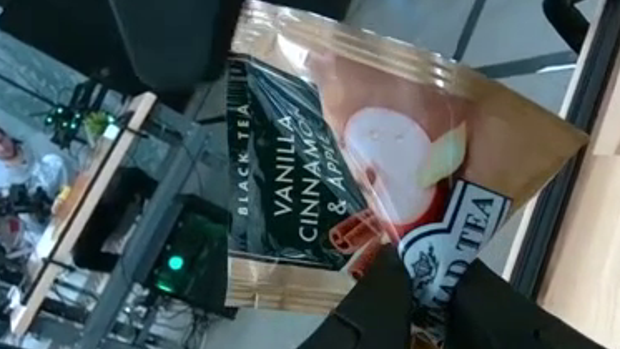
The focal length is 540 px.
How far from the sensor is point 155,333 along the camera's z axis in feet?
10.041

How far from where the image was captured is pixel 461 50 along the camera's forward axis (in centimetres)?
233.6

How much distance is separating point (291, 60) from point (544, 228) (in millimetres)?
417

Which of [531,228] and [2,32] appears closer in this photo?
[531,228]

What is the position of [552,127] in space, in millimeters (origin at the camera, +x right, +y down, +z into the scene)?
(42, -8, 89)

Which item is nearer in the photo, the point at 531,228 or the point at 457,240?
the point at 457,240

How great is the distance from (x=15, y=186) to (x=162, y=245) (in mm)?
962

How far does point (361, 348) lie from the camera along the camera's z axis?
0.065 metres

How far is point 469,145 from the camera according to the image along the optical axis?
90mm

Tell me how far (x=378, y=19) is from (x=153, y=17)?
131.10 inches

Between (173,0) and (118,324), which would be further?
(118,324)

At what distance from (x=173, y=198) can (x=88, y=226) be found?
412 mm

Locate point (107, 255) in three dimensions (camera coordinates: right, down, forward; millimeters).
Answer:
(-1001, 405, 2834)

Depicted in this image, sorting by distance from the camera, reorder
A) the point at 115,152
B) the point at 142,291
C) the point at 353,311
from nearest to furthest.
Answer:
the point at 353,311, the point at 115,152, the point at 142,291

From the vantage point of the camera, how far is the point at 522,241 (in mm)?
468

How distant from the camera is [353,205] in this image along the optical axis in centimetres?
10.6

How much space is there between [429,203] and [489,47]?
2275 millimetres

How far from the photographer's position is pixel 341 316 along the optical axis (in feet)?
0.245

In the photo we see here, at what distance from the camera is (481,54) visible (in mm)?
2214

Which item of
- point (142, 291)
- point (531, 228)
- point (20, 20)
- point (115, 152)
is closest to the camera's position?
point (531, 228)

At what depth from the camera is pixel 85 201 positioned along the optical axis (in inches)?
98.45

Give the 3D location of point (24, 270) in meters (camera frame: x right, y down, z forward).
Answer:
(-1.425, 0.484, 2.898)

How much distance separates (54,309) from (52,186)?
0.680 m
